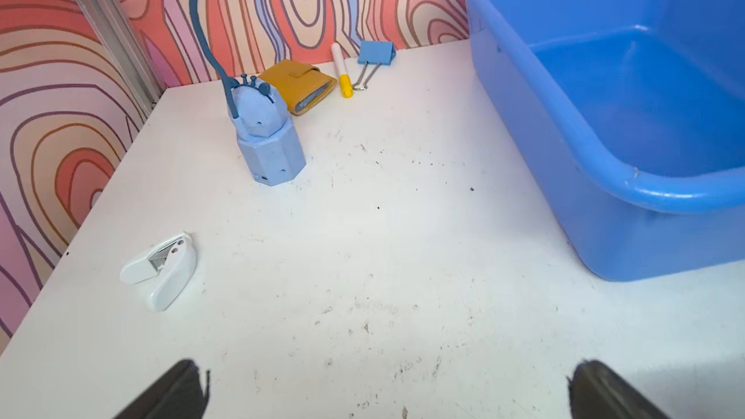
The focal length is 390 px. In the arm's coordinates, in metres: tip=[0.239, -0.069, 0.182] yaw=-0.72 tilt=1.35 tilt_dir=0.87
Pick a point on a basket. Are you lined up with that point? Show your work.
Basket: at (729, 189)
Spot straight below the gripper: below the image
Gap right in the image ≈ 0.159 m
Gap up in the image ≈ 0.092 m
Image right, in the arm's axes = (cos(yaw), sin(yaw)) = (cos(-0.72), sin(-0.72)) = (0.752, -0.659)
Image up, in the arm's axes = (-sin(yaw), cos(yaw)) = (0.659, 0.752)
Move = gap right × image right + gap up × image up = 0.159 × (0.752, -0.659) + 0.092 × (0.659, 0.752) = (0.180, -0.036) m
Goal = tip + move = (0.239, -0.069) + (0.180, -0.036) = (0.419, -0.105) m
Length of the move = √(0.180² + (-0.036)²) = 0.184 m
Lined up (within 0.02 m)? 0.184 ≥ 0.02, so no
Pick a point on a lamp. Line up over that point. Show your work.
Lamp: at (271, 141)
Spot straight below the gripper: below the image
Gap right in the image ≈ -0.126 m
Gap up in the image ≈ 0.267 m
Image right, in the arm's axes = (cos(yaw), sin(yaw)) = (cos(-0.72), sin(-0.72)) = (0.752, -0.659)
Image up, in the arm's axes = (-sin(yaw), cos(yaw)) = (0.659, 0.752)
Move = gap right × image right + gap up × image up = -0.126 × (0.752, -0.659) + 0.267 × (0.659, 0.752) = (0.081, 0.284) m
Goal = tip + move = (0.239, -0.069) + (0.081, 0.284) = (0.320, 0.215) m
Length of the move = √(0.081² + 0.284²) = 0.295 m
Lined up before the move (within 0.02 m)? 0.295 ≥ 0.02, so no
